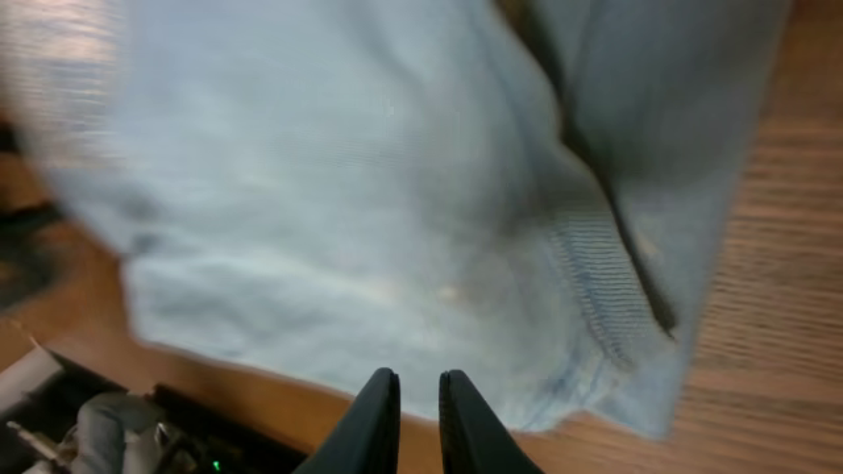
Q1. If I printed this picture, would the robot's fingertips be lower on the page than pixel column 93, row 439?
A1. No.

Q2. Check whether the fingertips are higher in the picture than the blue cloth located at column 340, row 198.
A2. No.

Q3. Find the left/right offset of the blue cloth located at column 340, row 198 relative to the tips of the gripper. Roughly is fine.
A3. That's 3 cm left.

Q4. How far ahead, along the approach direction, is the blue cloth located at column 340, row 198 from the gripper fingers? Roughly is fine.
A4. About 9 cm, forward only.

